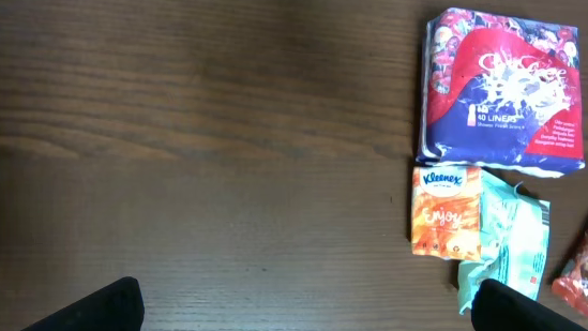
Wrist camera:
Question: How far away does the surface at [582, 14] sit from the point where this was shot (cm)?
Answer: About 35.2 cm.

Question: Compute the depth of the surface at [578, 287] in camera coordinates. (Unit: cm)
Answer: About 31.0 cm.

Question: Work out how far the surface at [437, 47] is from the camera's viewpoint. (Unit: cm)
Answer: About 27.5 cm.

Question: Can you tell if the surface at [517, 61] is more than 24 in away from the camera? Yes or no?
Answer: No.

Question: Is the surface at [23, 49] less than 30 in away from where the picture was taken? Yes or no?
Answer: Yes.

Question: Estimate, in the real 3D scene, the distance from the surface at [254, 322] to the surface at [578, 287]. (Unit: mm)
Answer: About 302 mm.

